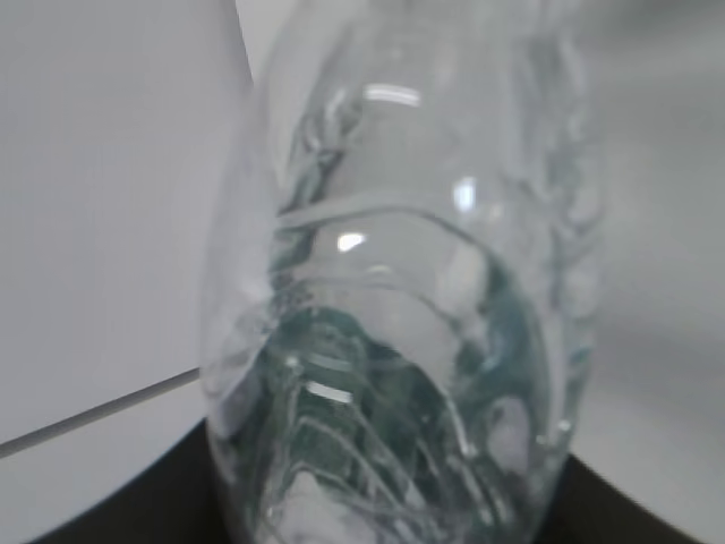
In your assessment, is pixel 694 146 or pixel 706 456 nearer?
pixel 694 146

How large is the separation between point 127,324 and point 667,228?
30.6 centimetres

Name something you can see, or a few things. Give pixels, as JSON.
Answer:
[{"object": "Yibao mineral water", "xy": [397, 295]}]

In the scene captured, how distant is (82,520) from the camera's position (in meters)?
0.068

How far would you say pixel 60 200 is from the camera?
1.101ft

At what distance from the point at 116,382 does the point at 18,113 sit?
16.9 cm

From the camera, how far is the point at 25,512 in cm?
32.3

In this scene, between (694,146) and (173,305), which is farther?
(173,305)

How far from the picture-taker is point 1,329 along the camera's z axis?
31.7 cm

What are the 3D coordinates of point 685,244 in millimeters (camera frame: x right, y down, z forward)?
(118, -3, 206)

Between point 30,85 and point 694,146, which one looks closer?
point 694,146

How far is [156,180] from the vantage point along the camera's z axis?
0.369 metres

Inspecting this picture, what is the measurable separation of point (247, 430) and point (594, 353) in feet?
0.651

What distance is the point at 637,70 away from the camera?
204mm

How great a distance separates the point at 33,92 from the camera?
32.9 centimetres

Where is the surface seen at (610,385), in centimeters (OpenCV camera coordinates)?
(10.9, 5.8, 24.7)

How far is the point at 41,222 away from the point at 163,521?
31.3cm

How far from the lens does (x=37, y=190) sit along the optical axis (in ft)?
1.078
